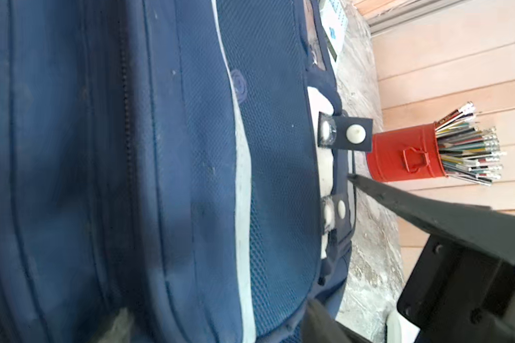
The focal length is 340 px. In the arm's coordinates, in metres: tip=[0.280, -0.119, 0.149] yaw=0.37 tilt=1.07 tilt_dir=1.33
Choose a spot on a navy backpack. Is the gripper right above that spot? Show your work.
Navy backpack: at (37, 74)
Spot straight below the gripper: (197, 320)
Gap right in the image ≈ -0.051 m
Gap up in the image ≈ 0.057 m
Image right, in the arm's axes = (cos(yaw), sin(yaw)) = (cos(0.37), sin(0.37)) = (0.932, 0.362)
Image up, in the arm's axes = (-sin(yaw), cos(yaw)) = (-0.362, 0.932)
Move = gap right × image right + gap up × image up = -0.051 × (0.932, 0.362) + 0.057 × (-0.362, 0.932) = (-0.068, 0.035) m
Target = tip + move = (0.280, -0.119) + (-0.068, 0.035) = (0.212, -0.084) m
Distance to move = √((-0.068)² + 0.035²) = 0.076 m
Lined up (within 0.02 m)? 0.076 ≥ 0.02, so no
